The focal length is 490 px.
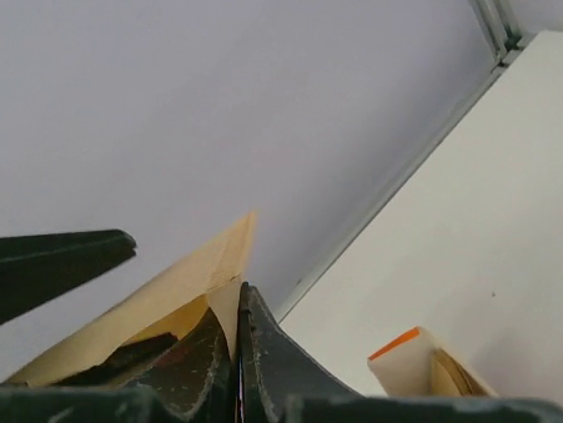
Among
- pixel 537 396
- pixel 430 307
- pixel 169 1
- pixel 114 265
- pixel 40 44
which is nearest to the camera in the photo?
pixel 114 265

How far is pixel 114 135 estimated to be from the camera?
51.4cm

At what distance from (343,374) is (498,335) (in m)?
0.166

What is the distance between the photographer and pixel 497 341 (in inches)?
18.27

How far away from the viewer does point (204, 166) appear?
1.896 ft

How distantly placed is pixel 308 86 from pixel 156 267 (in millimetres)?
290

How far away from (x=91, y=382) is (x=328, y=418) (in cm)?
10.8

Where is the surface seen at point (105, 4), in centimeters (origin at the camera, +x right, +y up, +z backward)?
(-16.8, 19.7, -46.2)

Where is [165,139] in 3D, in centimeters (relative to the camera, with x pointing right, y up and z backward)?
(-13.0, 8.1, -54.2)

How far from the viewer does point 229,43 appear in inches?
21.06

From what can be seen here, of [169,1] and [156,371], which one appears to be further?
[169,1]

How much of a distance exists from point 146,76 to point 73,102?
0.079 meters

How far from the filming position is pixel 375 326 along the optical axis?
0.548 m

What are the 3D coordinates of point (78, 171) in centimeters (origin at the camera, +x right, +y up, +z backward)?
(-21.7, 4.3, -51.0)

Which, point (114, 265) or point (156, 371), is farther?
point (114, 265)

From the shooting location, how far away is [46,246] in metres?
0.126

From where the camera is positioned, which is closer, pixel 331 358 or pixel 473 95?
pixel 331 358

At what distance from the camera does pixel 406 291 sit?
55.1cm

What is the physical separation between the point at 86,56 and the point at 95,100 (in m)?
0.043

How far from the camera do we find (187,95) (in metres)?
0.535

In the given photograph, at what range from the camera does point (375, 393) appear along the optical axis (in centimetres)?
50.4

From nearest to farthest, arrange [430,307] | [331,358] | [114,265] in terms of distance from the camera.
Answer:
[114,265] < [430,307] < [331,358]

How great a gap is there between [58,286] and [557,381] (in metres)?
0.425
